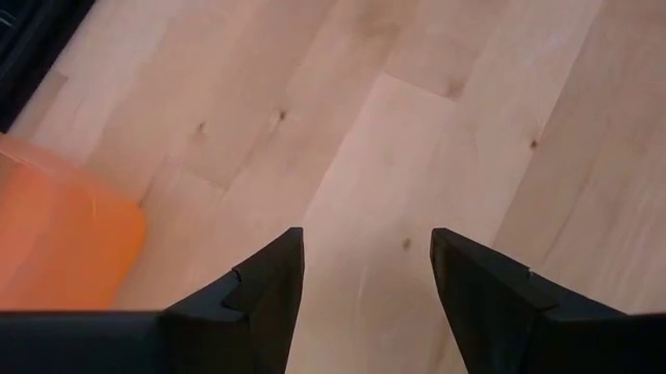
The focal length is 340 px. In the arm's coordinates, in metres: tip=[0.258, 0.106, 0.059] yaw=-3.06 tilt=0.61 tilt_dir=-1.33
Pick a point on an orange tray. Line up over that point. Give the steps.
Orange tray: at (57, 234)
Where the gripper would land: (369, 259)
Gap right in the image ≈ -0.127 m
Gap up in the image ≈ 0.007 m
Image right, in the arm's axes = (cos(yaw), sin(yaw)) = (cos(-3.06), sin(-3.06)) = (-0.997, -0.082)
Image up, in the arm's axes = (-sin(yaw), cos(yaw)) = (0.082, -0.997)
Move = gap right * image right + gap up * image up = -0.127 * (-0.997, -0.082) + 0.007 * (0.082, -0.997) = (0.127, 0.003) m
New position = tip + move = (0.258, 0.106) + (0.127, 0.003) = (0.385, 0.109) m
Distance to move = sqrt(0.127^2 + 0.003^2) = 0.127 m
Lined up before moving (within 0.02 m)? 0.127 >= 0.02, so no
